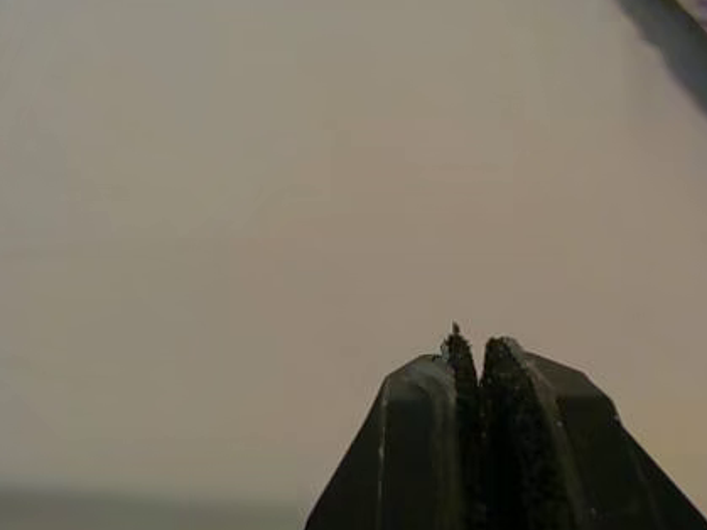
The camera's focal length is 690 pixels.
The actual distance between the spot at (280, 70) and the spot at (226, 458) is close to 6.3 inches.
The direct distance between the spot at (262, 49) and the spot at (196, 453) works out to 6.8 inches.
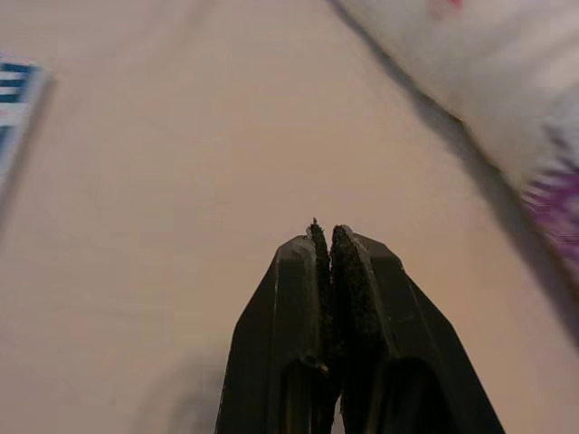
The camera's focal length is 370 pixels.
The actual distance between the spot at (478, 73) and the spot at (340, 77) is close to 4.5 inches.
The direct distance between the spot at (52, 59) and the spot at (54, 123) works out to 3.0 inches.
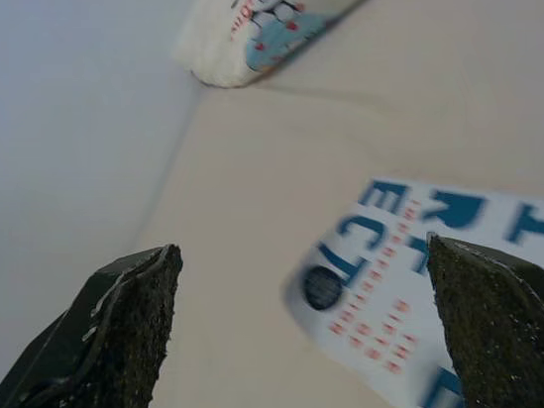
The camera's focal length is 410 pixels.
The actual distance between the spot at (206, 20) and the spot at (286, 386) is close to 29.7 inches.
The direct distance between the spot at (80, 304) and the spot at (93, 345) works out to 0.4 inches.
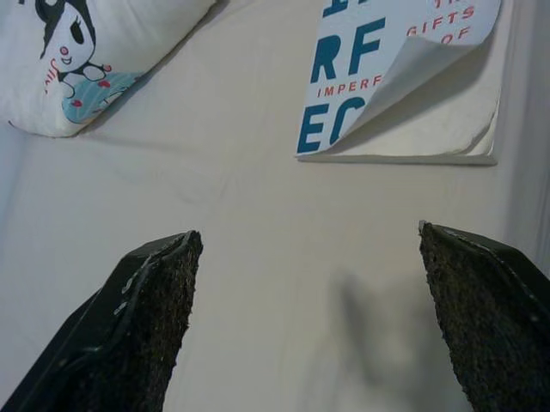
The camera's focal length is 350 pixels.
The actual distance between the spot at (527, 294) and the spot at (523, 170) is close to 7.4 inches.
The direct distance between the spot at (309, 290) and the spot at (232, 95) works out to 8.5 inches.
